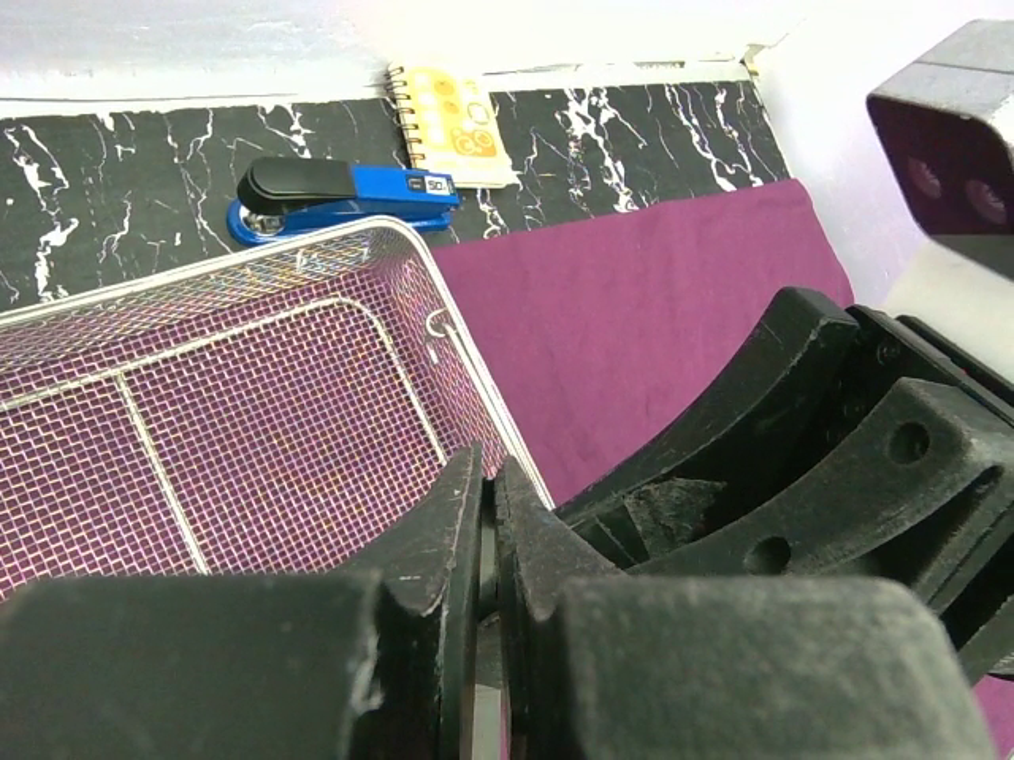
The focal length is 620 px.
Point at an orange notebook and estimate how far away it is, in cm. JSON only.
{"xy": [446, 110], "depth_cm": 47.5}
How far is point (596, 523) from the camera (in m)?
0.153
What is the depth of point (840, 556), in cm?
11.0
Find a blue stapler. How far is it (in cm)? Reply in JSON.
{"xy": [287, 197], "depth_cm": 35.7}
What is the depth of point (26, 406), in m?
0.322
